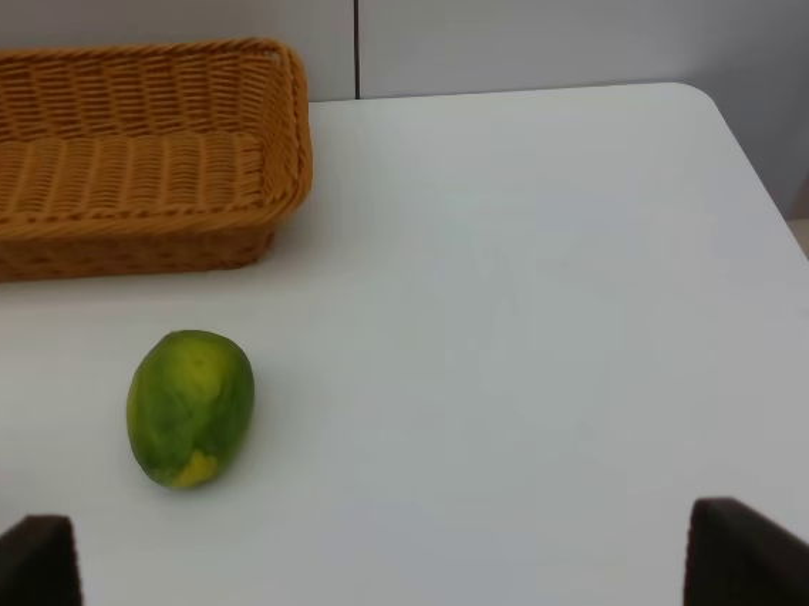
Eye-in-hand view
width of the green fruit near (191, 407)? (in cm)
Close to 6.1 centimeters.
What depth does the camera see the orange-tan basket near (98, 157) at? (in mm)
It's roughly 623 millimeters from the lens.
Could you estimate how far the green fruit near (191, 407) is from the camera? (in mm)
About 407 millimeters from the camera.
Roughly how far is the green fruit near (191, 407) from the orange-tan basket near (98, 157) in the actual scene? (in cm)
Somewhere around 29.0 centimeters.
